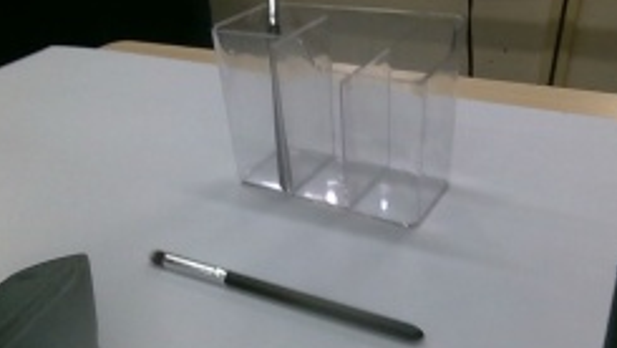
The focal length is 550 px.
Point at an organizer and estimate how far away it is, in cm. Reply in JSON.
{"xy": [336, 81], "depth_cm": 27.7}
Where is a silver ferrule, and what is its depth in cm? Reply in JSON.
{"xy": [197, 271], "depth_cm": 28.9}
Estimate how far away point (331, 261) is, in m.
0.290
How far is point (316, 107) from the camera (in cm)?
29.2
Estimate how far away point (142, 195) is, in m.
0.363
